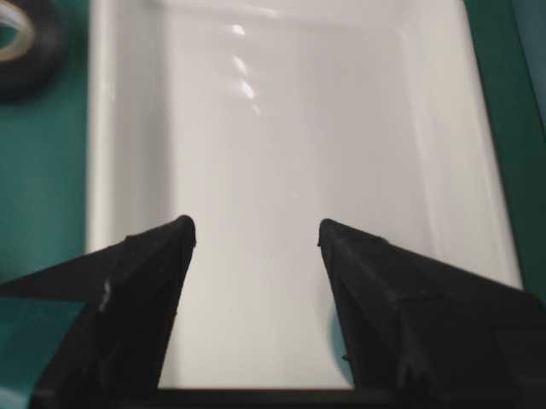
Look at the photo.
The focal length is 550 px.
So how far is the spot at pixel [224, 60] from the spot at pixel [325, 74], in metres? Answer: About 0.065 metres, straight-line.
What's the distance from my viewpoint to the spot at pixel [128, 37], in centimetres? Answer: 31.2 centimetres, roughly.
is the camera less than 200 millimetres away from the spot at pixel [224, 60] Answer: no
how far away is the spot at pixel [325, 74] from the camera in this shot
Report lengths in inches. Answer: Roughly 13.9 inches from the viewpoint.
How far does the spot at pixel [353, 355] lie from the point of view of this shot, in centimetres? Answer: Maybe 12.5 centimetres.
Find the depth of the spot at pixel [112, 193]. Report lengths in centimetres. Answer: Roughly 26.3 centimetres from the viewpoint.
